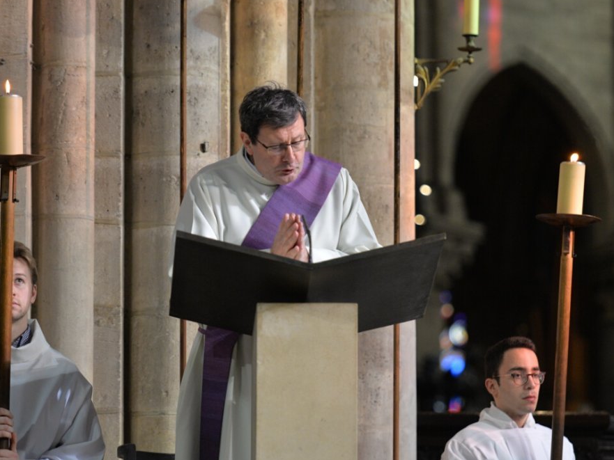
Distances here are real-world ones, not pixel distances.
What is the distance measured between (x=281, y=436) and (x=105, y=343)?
16.1 ft

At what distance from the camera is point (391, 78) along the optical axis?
15252 mm

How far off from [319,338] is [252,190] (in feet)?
5.86

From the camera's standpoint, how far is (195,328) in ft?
40.4

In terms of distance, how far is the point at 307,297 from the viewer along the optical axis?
734 centimetres

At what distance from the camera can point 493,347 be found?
10.5 meters

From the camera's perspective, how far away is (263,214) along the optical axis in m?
8.68

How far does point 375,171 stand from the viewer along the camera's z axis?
49.1 feet

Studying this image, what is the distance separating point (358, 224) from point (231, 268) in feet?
5.86

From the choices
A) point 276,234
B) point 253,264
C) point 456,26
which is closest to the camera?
point 253,264

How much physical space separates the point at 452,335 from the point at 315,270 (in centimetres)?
3622

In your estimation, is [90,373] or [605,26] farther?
[605,26]

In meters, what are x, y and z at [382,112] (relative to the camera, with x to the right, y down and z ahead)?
(0.39, -0.60, 15.13)

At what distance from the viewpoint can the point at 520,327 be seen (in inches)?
1690

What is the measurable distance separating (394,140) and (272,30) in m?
0.77

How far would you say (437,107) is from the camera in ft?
105

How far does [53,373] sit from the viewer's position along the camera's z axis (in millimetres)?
8989

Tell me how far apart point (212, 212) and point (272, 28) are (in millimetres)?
4755

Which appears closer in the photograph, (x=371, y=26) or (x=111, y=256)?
(x=111, y=256)

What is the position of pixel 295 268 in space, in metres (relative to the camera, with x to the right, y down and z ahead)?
(-0.03, 0.09, 7.12)

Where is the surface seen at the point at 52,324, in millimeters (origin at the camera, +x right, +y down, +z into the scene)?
(-959, 357, 11097)

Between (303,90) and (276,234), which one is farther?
(303,90)

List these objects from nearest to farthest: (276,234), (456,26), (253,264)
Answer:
(253,264) → (276,234) → (456,26)
